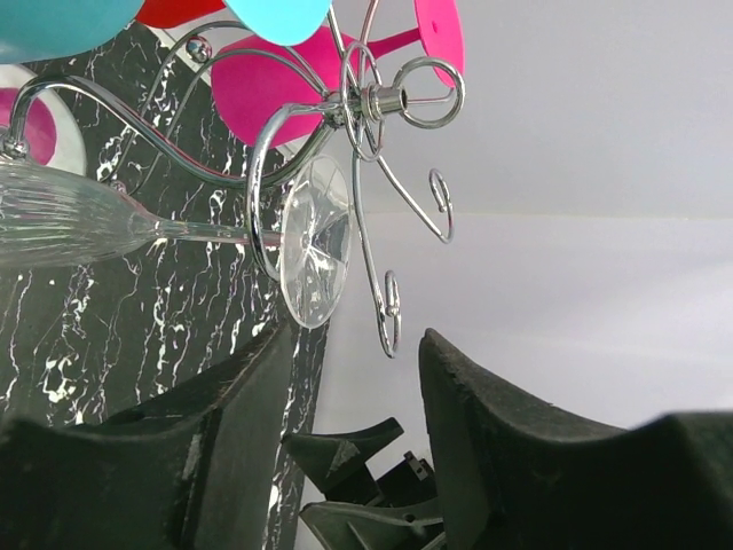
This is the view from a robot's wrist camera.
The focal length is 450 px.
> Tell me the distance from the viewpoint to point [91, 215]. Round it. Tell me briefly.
About 18 cm.
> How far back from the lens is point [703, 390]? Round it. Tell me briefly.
Depth: 68 cm.
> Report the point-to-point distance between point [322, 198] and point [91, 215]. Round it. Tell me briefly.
Straight line: 10 cm.
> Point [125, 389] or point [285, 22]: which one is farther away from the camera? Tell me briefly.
Looks like point [125, 389].
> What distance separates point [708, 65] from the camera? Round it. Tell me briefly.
47 cm or so.
